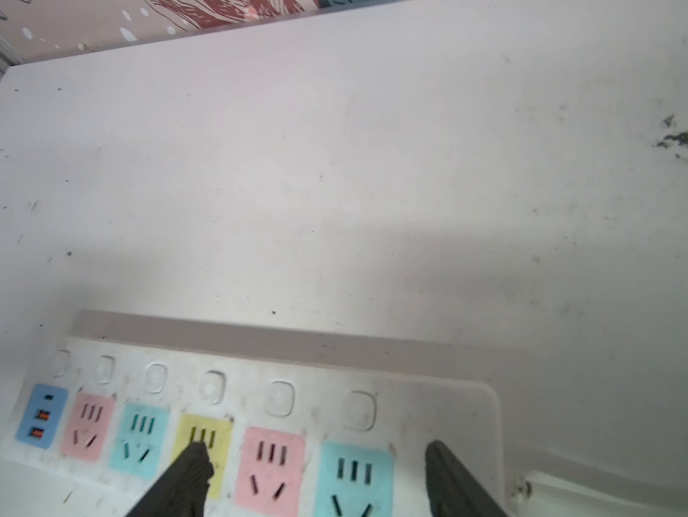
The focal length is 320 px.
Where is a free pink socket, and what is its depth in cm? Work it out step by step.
Pixel: (268, 486)
Opposite edges: (239, 468), (302, 479)
Apparent size = √((302 − 239)² + (479 − 468)²) = 64 px
Physical size ≈ 3.3 cm
Depth = focal length × physical size / apparent size = 320 × 3.3 / 64 = 16.5 cm
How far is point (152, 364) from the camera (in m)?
0.20
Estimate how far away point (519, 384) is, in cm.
16.4
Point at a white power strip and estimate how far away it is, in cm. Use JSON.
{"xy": [306, 432], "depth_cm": 15.8}
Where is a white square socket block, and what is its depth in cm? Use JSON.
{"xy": [380, 410], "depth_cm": 15.1}
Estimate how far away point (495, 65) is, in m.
0.23
